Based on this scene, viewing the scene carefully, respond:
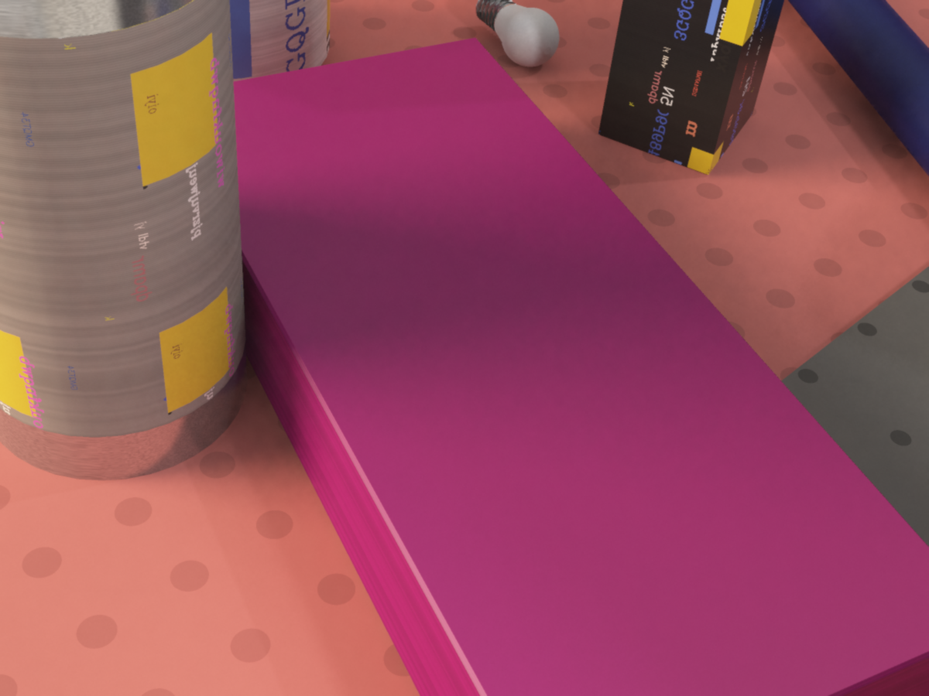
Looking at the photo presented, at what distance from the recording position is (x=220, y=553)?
286mm

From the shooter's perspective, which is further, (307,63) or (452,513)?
(307,63)

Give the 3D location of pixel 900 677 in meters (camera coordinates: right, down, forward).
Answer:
(0.082, 0.062, 0.242)

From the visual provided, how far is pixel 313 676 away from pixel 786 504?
4.08 inches

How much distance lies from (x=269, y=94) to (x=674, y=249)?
0.12 m

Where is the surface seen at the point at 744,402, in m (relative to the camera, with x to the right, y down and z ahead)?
(0.062, 0.012, 0.286)

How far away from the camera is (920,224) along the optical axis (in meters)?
0.40

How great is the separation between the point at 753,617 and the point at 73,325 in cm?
14.7

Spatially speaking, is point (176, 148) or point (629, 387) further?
point (629, 387)

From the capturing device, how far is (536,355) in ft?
0.95

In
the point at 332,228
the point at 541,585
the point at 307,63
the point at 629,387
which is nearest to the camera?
the point at 541,585

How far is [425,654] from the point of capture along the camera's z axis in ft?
0.83

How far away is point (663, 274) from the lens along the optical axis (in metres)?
0.32

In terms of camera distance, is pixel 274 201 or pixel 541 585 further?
pixel 274 201

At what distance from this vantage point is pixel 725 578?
0.25 meters

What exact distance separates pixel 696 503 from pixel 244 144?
15.6cm

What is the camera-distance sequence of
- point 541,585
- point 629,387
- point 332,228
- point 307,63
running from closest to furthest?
point 541,585, point 629,387, point 332,228, point 307,63

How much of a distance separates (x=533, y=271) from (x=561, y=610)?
0.10m

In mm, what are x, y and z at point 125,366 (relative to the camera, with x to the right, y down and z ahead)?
(-72, 4, 275)

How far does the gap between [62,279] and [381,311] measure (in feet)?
0.24

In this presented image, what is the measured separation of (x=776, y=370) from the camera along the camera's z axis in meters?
0.34

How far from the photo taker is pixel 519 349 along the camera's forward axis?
0.29 m

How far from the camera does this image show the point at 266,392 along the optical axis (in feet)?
1.05
